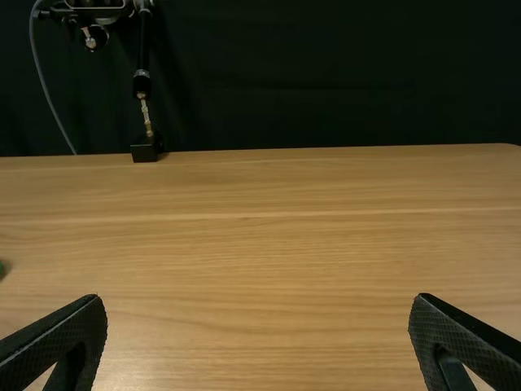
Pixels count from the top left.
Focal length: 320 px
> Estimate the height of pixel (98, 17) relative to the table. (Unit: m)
Around 0.239 m
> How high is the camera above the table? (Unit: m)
Around 0.233 m
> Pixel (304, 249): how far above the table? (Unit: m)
Around 0.000 m
